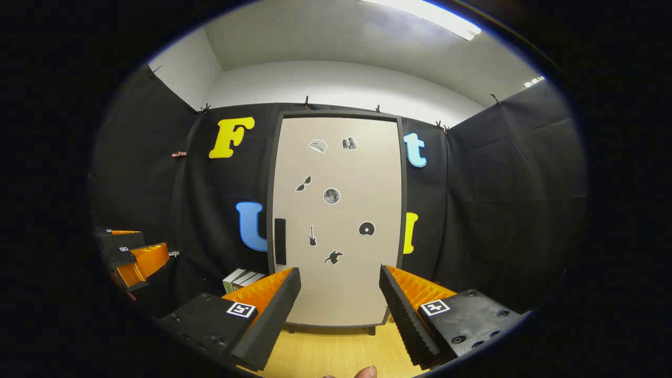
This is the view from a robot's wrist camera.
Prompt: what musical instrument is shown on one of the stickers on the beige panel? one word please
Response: guitar

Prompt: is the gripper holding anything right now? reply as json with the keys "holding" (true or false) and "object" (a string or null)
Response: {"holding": false, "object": null}

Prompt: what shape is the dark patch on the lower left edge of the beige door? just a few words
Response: a tall, narrow rectangle

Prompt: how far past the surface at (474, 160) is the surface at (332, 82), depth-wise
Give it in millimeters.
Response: 504 mm

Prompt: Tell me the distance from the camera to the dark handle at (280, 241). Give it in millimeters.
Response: 414 mm

